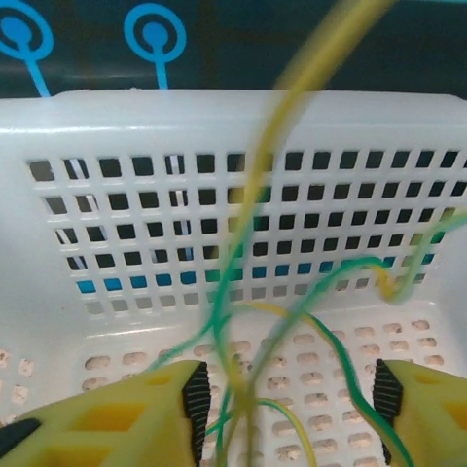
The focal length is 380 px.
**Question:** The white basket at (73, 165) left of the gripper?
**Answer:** Yes

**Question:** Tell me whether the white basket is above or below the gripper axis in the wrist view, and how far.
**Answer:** Up: 3.9 cm

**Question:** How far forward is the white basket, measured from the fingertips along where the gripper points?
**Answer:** Around 5.1 cm

